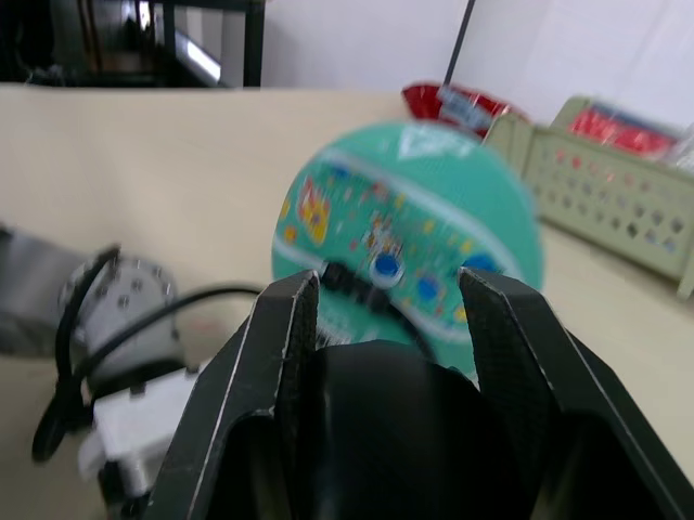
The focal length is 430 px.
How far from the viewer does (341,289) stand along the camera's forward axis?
0.22 m

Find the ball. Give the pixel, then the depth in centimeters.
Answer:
[418, 218], 20.6 centimeters

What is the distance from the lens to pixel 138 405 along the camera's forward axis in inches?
5.92

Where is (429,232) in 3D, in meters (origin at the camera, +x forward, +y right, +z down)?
(0.205, 0.039, -0.012)

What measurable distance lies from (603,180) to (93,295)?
48.9 centimetres

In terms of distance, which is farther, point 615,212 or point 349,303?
point 615,212

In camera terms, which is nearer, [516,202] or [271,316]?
[271,316]

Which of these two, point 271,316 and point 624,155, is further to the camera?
point 624,155

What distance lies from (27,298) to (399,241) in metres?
0.19

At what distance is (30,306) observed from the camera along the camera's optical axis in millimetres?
208

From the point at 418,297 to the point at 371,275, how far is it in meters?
0.03

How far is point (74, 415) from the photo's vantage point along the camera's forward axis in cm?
19.6

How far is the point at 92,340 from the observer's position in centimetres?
20.1

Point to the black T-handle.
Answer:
[392,432]

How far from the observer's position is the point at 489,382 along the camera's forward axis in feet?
0.26

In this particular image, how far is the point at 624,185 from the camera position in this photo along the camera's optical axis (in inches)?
17.62

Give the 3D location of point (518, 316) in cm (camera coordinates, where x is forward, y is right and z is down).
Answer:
(7.0, 2.8, 1.0)

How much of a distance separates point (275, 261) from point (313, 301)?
0.17m

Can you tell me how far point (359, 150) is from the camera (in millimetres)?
233
